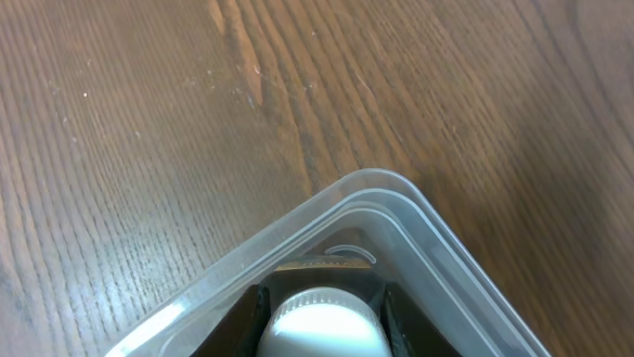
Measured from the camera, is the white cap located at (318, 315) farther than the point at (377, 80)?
No.

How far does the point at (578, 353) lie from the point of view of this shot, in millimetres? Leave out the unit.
206

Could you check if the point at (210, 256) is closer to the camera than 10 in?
Yes.

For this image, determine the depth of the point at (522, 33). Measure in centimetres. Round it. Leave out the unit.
25

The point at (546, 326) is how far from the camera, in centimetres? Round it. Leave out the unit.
21

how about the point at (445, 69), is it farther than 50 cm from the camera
No.

